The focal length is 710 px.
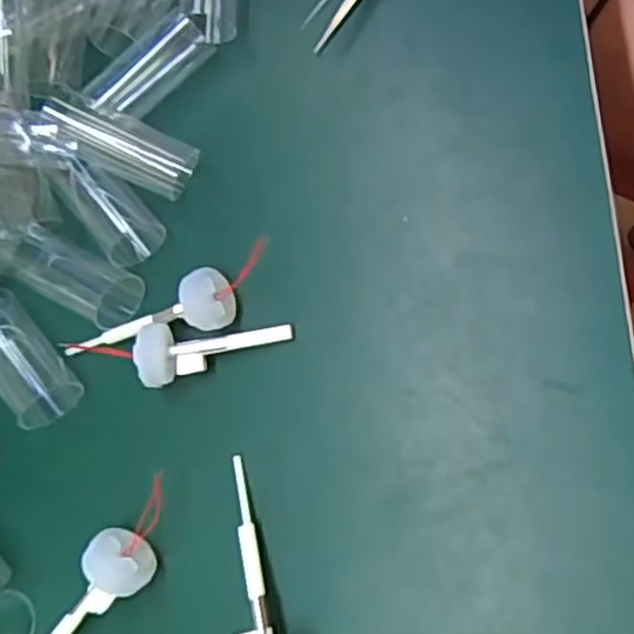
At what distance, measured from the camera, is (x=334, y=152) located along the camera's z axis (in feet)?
0.863

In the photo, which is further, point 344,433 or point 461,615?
point 344,433

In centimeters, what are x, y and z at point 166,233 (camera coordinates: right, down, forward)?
(-5.2, -3.2, 27.5)

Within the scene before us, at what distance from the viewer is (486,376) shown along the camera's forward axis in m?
0.233

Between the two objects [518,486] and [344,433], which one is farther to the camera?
[344,433]

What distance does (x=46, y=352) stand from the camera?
280 mm

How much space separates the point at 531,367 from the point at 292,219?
0.100 m

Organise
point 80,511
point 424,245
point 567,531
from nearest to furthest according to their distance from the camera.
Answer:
point 567,531 < point 424,245 < point 80,511

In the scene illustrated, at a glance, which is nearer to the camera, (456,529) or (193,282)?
(456,529)

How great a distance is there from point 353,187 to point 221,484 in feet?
0.356

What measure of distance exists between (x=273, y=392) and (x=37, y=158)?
125mm

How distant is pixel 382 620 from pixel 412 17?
211 millimetres

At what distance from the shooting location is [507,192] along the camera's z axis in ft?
0.787

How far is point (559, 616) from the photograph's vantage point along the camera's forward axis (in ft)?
0.699

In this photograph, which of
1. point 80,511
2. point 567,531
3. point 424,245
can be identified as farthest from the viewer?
point 80,511

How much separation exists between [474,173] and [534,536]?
0.121 m

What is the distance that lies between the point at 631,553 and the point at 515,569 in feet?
0.116

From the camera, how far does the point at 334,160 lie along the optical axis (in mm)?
262

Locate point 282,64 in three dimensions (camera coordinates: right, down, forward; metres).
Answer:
(-0.012, -0.098, 0.275)

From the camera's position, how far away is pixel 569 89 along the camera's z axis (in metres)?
0.248

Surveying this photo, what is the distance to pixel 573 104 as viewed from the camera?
245 mm

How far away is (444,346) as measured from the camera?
9.42 inches

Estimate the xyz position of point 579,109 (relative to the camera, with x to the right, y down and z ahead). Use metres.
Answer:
(0.096, -0.076, 0.244)
